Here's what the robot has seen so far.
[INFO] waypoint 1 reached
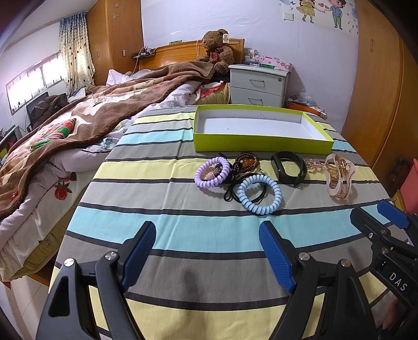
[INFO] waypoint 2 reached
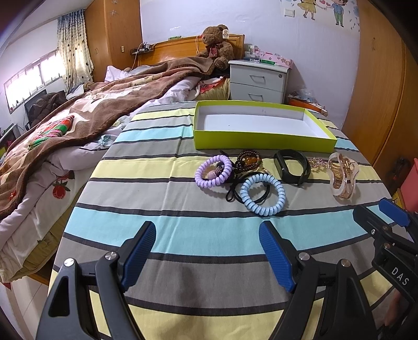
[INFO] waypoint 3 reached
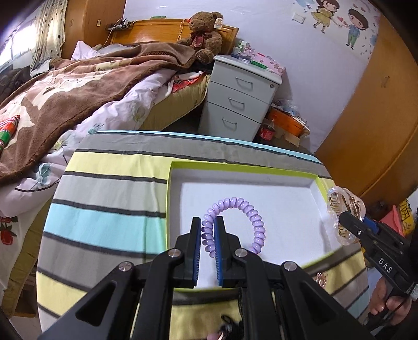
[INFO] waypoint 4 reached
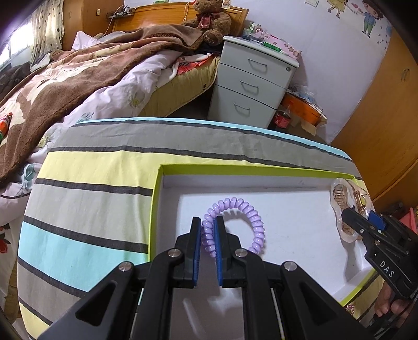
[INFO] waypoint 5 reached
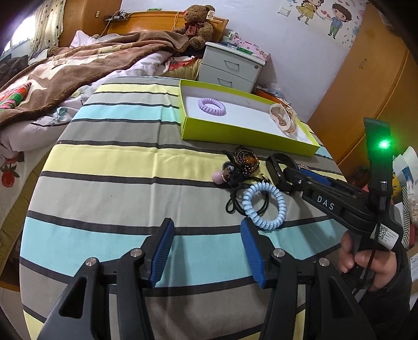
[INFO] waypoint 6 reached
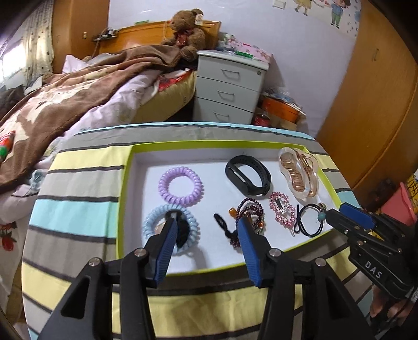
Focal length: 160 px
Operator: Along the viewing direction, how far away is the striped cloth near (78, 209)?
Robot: Its depth is about 150 millimetres.
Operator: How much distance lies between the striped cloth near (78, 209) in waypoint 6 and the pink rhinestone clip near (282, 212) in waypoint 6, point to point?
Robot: 259 millimetres
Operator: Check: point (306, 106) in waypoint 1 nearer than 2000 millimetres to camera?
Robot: Yes
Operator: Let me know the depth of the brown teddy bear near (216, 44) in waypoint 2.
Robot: Depth: 935 millimetres.
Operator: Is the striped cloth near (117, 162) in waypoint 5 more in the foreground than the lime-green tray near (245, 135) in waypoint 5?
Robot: Yes
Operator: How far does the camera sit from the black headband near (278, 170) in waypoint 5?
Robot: 200 millimetres, roughly.
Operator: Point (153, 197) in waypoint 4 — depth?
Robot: Roughly 104 millimetres.
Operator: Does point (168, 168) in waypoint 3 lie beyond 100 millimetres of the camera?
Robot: Yes
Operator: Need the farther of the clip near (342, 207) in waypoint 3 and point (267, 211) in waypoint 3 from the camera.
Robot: The more distant is point (267, 211) in waypoint 3.
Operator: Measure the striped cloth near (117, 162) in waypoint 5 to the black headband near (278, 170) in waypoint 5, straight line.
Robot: Estimated: 198 millimetres.
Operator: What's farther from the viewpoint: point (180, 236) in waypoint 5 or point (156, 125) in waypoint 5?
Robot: Point (156, 125) in waypoint 5 is further.
